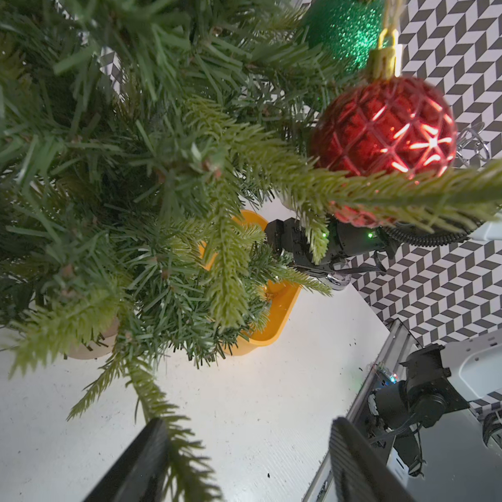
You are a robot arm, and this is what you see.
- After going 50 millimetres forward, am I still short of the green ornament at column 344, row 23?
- yep
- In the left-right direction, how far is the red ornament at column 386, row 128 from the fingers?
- Roughly 5.4 centimetres right for the red ornament at column 386, row 128.
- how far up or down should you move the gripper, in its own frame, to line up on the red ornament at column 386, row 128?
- The TCP, moving up or down in the gripper's own frame to center on the red ornament at column 386, row 128, needs to go 8.4 centimetres up.
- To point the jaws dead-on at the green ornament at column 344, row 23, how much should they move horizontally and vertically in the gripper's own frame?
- In the gripper's own frame, pointing the fingers straight at the green ornament at column 344, row 23 calls for a shift of 5.7 centimetres right and 12.7 centimetres up.
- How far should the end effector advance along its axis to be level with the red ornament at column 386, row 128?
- Roughly 4.6 centimetres ahead of the tips.
